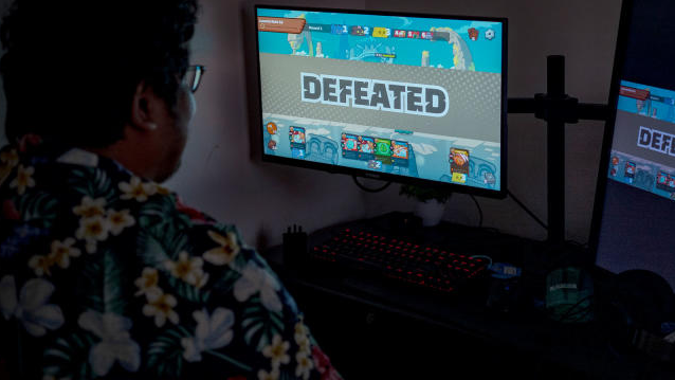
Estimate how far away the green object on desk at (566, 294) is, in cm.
154.7
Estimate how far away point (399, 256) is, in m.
1.822
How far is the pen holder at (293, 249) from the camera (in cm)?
190.9
